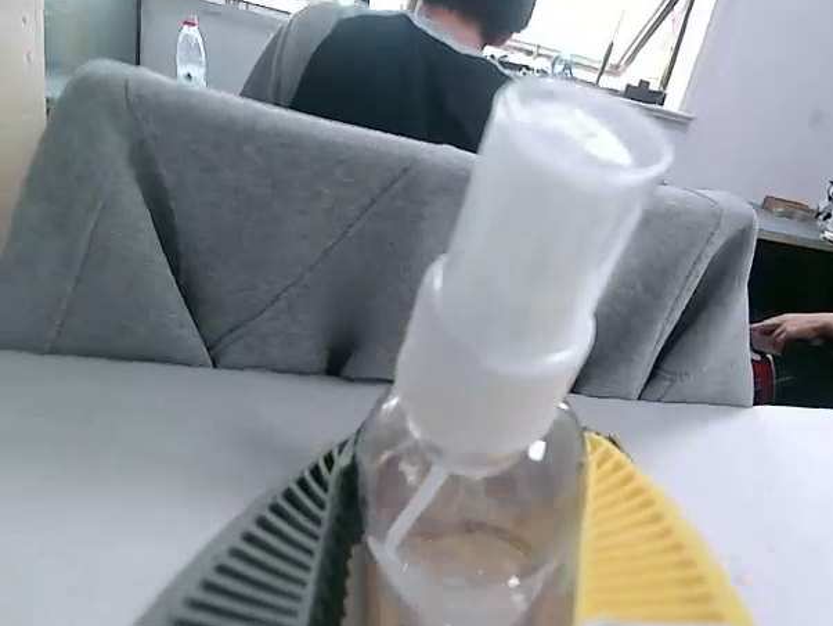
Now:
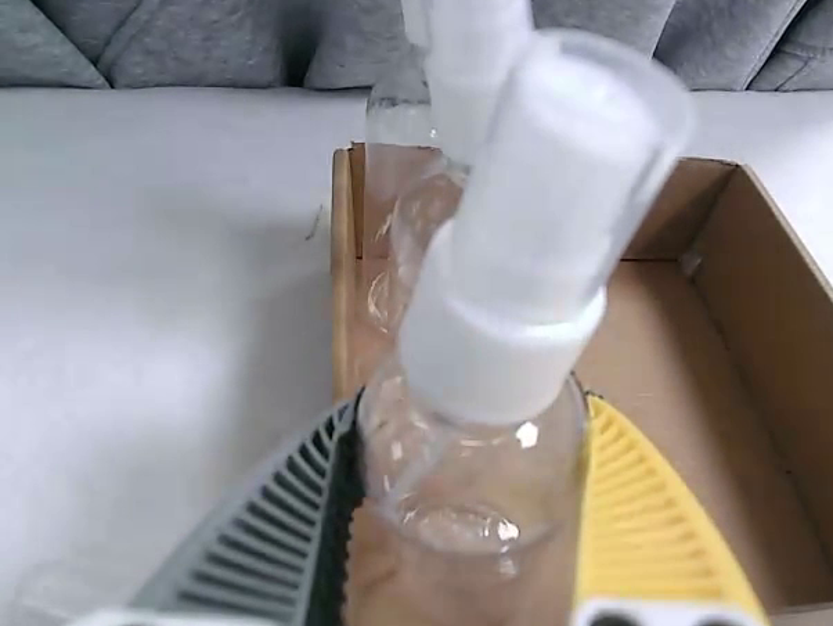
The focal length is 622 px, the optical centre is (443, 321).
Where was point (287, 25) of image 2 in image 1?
[338, 338]
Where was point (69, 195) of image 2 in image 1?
[180, 432]
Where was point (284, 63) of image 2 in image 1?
[327, 360]
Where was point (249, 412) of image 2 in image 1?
hidden
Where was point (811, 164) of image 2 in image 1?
[687, 451]
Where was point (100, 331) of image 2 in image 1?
[199, 520]
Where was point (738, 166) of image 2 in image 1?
hidden
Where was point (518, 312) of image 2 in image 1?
moved
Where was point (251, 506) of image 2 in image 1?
on the gripper
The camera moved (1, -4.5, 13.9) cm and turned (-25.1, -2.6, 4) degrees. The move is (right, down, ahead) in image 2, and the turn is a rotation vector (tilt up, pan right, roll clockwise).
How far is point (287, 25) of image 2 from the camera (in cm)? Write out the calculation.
In image 1: (338, 338)
Lens distortion: small
With the camera's turn undone = (338, 338) rotated by (25.1, 2.6, -4) degrees = (351, 59)
Parallax in x = 351 − 287 = 64 px
Pixels from centre = 351 − 443 = -92 px
Depth = (focal length × move right − pixels from centre × move ahead) / parallax = (622 × 1 − (-92) × 13.9) / 64 = (622 − (-1278.8)) / 64 = 1900.8 / 64 = 29.7 cm
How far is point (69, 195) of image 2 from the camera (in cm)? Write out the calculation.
In image 1: (180, 432)
Lens distortion: small
With the camera's turn undone = (180, 432) rotated by (25.1, 2.6, -4) degrees = (209, 173)
Parallax in x = 209 − 69 = 140 px
Pixels from centre = 209 − 443 = -234 px
Depth = (focal length × move right − pixels from centre × move ahead) / parallax = (622 × 1 − (-234) × 13.9) / 140 = (622 − (-3252.6)) / 140 = 3874.6 / 140 = 27.7 cm
